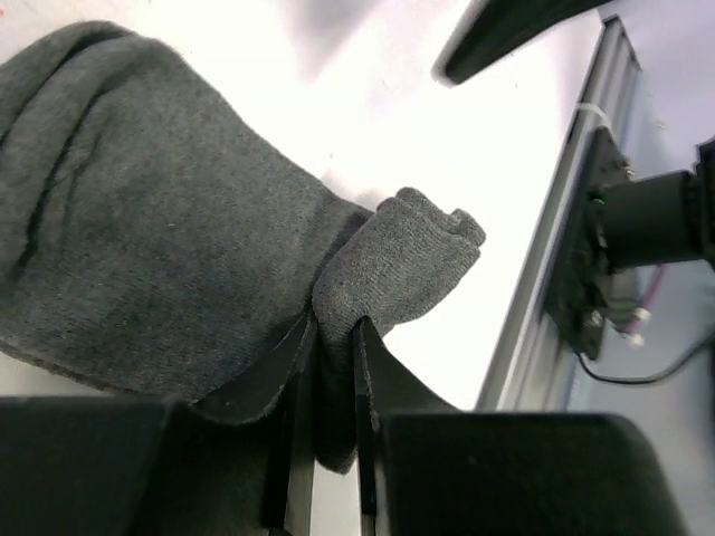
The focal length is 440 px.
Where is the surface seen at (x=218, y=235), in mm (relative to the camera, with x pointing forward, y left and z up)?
(137, 43, 11)

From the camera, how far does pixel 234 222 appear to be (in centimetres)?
14.1

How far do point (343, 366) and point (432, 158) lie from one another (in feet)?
0.432

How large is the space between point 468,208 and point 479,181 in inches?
0.85

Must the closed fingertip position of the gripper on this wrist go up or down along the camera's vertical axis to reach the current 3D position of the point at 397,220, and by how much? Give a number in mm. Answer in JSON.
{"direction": "up", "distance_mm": 34}

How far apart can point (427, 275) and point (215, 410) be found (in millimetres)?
90

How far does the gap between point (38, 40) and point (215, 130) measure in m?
0.049

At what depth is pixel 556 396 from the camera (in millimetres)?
272

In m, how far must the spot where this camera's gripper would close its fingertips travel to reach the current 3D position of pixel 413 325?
0.056

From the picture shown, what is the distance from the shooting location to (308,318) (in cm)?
13.7

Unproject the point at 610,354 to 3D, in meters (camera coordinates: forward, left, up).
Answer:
(0.337, -0.198, -0.065)

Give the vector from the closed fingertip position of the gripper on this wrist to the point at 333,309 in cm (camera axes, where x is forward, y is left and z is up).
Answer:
(-1.5, 0.1, 0.6)

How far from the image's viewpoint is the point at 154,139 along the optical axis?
0.127 m

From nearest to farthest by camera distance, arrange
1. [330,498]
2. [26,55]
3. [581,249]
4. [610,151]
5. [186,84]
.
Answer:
[26,55]
[186,84]
[330,498]
[581,249]
[610,151]

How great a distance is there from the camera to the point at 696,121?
50.9 centimetres

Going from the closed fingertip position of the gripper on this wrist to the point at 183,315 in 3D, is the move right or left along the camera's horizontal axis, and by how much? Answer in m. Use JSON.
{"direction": "left", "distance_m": 0.043}

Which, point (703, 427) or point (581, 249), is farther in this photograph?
point (703, 427)

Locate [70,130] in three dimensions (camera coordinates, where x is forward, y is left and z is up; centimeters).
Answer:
(10.8, 7.1, 3.5)

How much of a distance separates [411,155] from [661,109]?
1.567 ft

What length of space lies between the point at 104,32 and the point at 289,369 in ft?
0.343

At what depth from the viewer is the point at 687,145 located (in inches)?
21.00

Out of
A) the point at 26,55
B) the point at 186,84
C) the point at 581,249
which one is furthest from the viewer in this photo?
the point at 581,249

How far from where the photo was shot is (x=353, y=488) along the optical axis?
16.2 centimetres

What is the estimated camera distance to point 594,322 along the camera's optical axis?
11.86 inches

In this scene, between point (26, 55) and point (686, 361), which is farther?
point (686, 361)

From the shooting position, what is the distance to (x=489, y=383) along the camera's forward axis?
0.229 m

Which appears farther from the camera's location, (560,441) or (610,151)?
(610,151)
